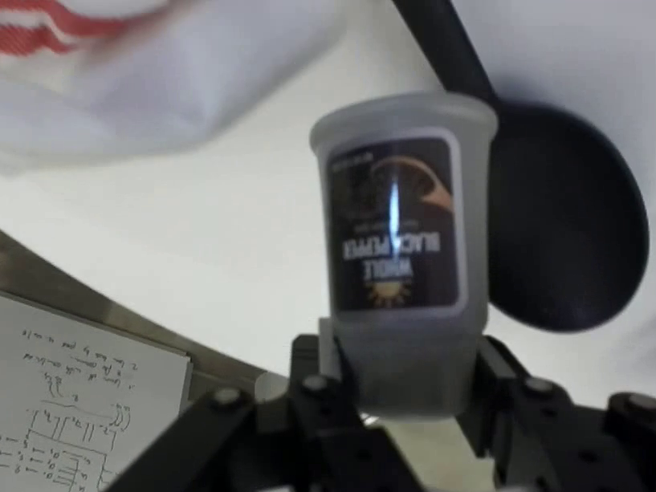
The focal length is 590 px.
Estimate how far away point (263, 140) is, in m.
0.248
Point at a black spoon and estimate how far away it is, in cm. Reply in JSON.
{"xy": [569, 233], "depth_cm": 24.3}
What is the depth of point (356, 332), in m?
0.133
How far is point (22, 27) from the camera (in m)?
0.191
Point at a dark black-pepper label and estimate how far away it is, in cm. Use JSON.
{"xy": [391, 193], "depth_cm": 12.8}
